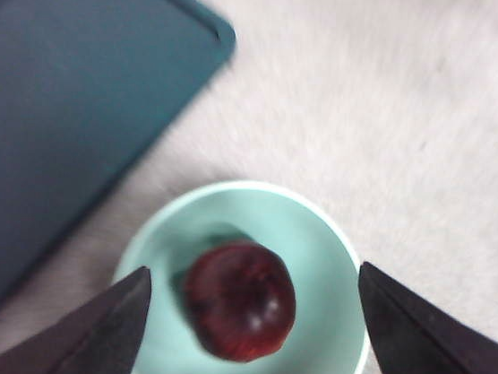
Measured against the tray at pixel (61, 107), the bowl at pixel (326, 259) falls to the right in the image.
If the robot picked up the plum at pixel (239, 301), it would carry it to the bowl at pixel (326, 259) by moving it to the right in the frame.
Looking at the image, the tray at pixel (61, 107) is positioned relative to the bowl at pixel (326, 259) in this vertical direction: up.
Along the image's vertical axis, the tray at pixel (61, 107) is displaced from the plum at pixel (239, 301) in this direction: up.
